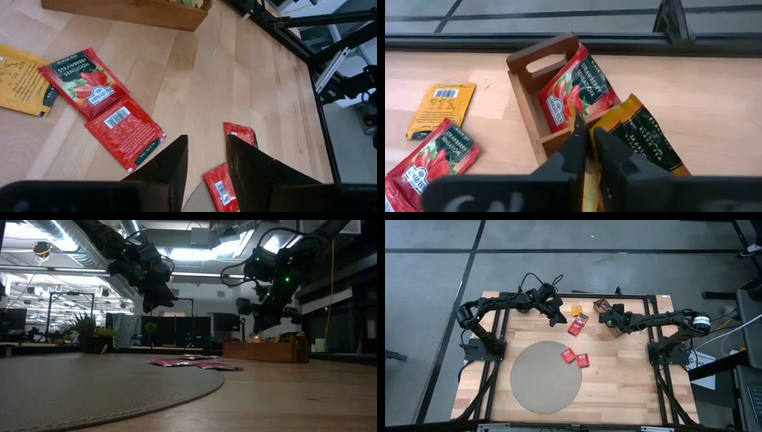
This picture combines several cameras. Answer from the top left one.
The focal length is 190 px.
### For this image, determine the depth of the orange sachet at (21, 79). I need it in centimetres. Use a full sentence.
From the lens, the orange sachet at (21, 79) is about 18.8 cm away.

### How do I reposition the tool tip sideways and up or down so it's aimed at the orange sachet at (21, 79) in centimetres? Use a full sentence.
Relative to where the gripper currently aims, the orange sachet at (21, 79) lies 17.9 cm left and 1.8 cm up.

